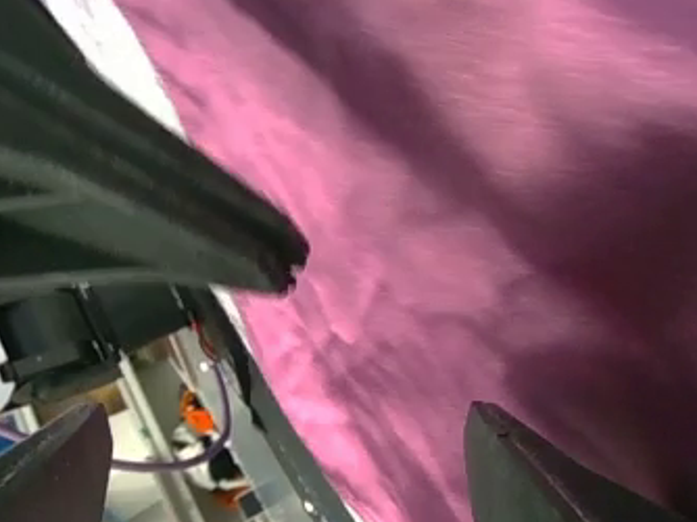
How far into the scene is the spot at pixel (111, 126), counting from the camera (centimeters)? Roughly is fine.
About 13 centimeters.
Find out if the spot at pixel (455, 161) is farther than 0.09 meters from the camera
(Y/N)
Y.
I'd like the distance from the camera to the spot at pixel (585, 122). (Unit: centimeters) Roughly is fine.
About 10 centimeters.
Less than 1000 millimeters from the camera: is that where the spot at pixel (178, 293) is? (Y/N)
Y.
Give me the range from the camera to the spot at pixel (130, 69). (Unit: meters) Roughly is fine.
About 0.38 meters.
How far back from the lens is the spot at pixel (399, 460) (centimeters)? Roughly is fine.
About 24 centimeters.
